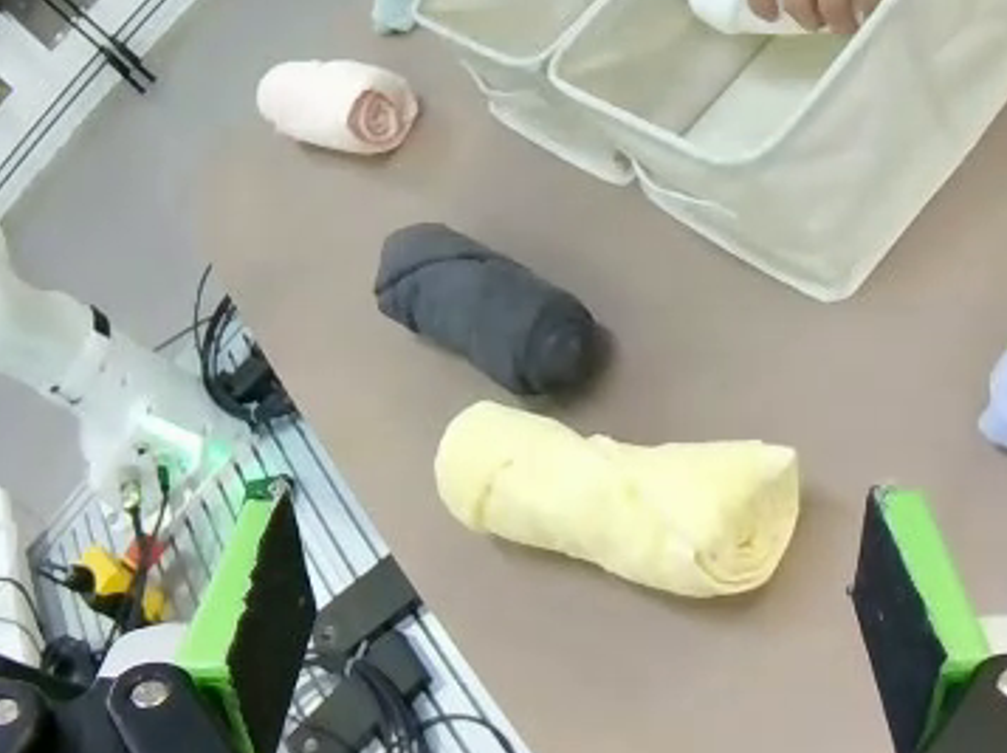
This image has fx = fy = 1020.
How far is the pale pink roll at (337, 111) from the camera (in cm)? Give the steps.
Physical size: about 8.8 cm
Endpoints: (337, 63), (337, 150)
Apparent size = 150 - 63 = 87 px
Depth = focal length * physical size / apparent size = 1020 * 8.8 / 87 = 103.2 cm
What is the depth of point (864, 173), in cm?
58.1
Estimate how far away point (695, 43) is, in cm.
75.2
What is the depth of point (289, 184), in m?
1.08
